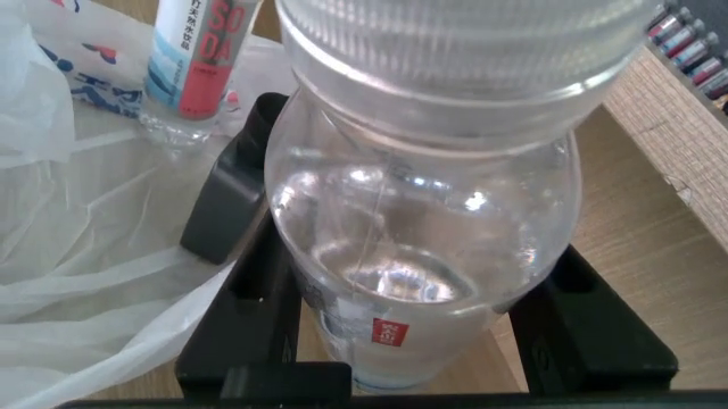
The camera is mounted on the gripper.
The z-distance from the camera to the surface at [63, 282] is 21.9 centimetres.
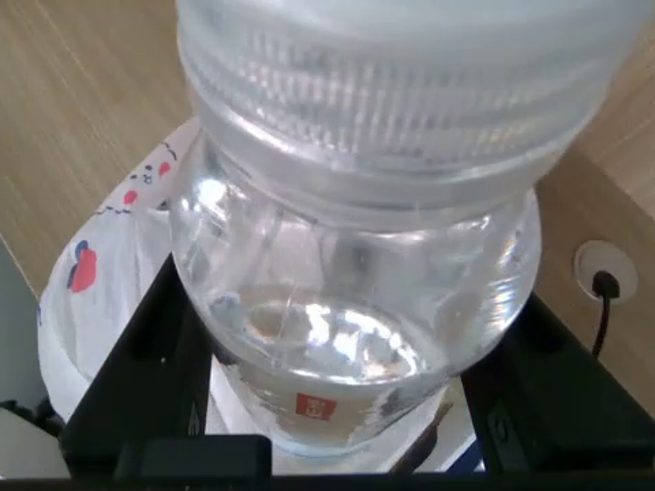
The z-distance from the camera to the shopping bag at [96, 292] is 21.8 centimetres.
